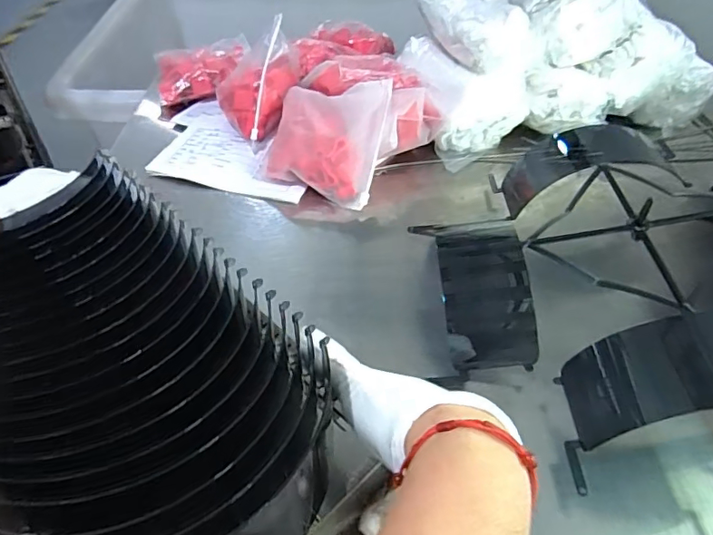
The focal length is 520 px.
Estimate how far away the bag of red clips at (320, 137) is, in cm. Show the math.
Endpoints: (387, 79), (355, 210)
True size ≈ 14.5 cm
Size in the image = √((387 − 355)² + (210 − 79)²) = 135 px
Distance = focal length × true size / size in the image = 520 × 14.5 / 135 = 55.9 cm
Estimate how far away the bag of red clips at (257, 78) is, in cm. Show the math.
Endpoints: (281, 15), (251, 141)
True size ≈ 14.7 cm
Size in the image = √((281 − 251)² + (141 − 15)²) = 130 px
Distance = focal length × true size / size in the image = 520 × 14.7 / 130 = 58.8 cm
